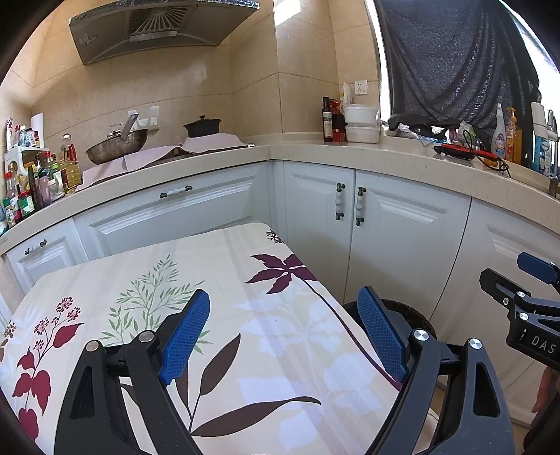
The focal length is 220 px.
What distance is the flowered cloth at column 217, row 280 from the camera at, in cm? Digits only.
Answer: 33.6
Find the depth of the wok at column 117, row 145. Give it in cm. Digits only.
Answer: 59.3
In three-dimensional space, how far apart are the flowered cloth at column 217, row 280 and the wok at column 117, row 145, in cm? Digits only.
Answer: 72.5
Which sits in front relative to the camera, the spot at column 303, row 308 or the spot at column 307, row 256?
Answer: spot at column 303, row 308
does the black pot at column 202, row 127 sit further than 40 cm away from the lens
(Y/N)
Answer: Y
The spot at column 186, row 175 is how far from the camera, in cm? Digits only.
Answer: 64.9
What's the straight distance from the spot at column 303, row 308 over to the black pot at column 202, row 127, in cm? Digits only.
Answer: 92.9
